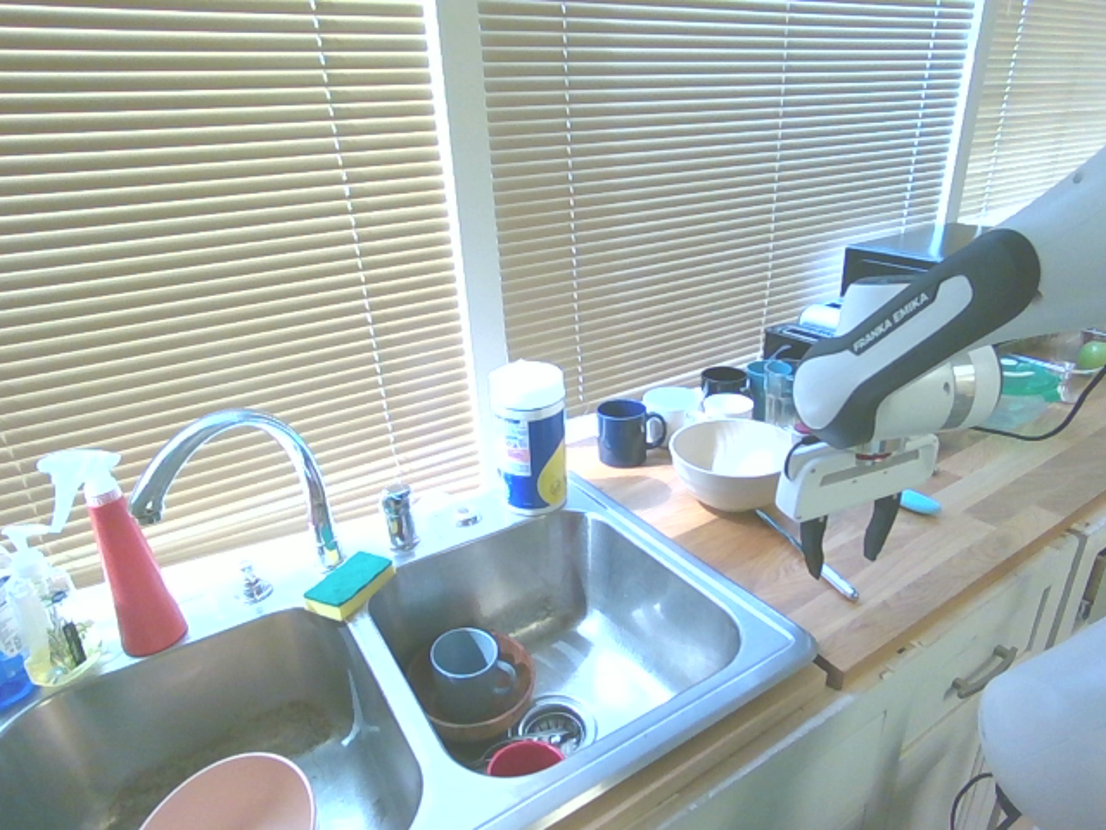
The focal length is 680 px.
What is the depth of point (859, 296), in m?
0.663
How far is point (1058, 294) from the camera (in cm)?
42.3
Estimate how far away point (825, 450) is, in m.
0.729
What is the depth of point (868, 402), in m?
0.551
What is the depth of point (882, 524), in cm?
79.7
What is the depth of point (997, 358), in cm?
59.1
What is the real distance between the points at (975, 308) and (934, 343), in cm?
3.8
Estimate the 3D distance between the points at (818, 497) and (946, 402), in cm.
18.7
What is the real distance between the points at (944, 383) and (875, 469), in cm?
19.5
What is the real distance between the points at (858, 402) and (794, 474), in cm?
17.6
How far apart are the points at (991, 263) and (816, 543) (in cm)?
40.7
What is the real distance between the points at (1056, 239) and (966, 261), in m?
0.050
